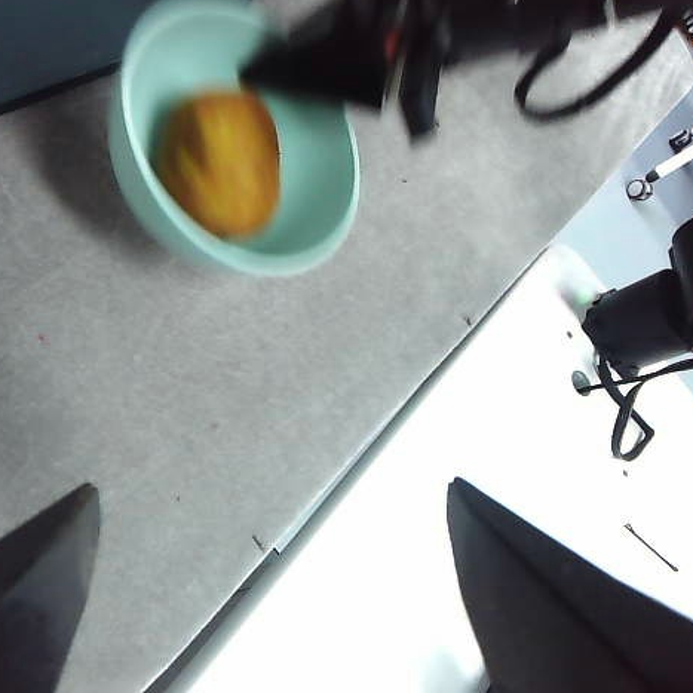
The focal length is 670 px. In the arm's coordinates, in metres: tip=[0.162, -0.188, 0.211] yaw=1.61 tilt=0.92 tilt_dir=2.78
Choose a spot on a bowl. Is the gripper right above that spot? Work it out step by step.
Bowl: at (190, 46)
Going straight down, the gripper lands at: (68, 600)
Offset right in the image ≈ 0.012 m
Offset up in the image ≈ 0.243 m
Image right, in the arm's axes = (cos(yaw), sin(yaw)) = (cos(1.61), sin(1.61)) = (-0.039, 0.999)
Image up, in the arm's axes = (-sin(yaw), cos(yaw)) = (-0.999, -0.039)
Move = offset right × image right + offset up × image up = 0.012 × (-0.039, 0.999) + 0.243 × (-0.999, -0.039) = (-0.243, 0.003) m
Goal = tip + move = (0.162, -0.188) + (-0.243, 0.003) = (-0.081, -0.185) m
Distance to move = √((-0.243)² + 0.003²) = 0.243 m
Lined up (within 0.02 m)? 0.243 ≥ 0.02, so no
